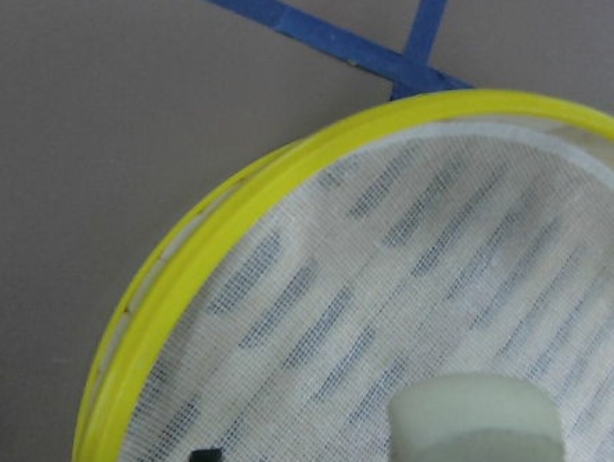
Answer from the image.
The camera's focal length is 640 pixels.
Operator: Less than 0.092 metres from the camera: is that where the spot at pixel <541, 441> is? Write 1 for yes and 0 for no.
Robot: 0
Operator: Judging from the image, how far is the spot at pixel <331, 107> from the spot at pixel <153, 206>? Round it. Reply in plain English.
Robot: A straight line from the spot at pixel <331, 107> to the spot at pixel <153, 206> would be 0.07 metres long.
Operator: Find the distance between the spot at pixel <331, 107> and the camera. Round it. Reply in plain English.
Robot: Measured from the camera, the spot at pixel <331, 107> is 0.22 metres away.
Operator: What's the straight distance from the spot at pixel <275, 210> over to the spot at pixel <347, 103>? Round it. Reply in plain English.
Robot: The Euclidean distance from the spot at pixel <275, 210> to the spot at pixel <347, 103> measures 0.06 metres.
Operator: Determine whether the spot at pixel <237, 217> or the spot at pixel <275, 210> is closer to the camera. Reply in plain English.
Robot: Of the spot at pixel <237, 217> and the spot at pixel <275, 210>, the shallower in depth is the spot at pixel <237, 217>.
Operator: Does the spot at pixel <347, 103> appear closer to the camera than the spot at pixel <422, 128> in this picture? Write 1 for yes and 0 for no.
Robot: 0
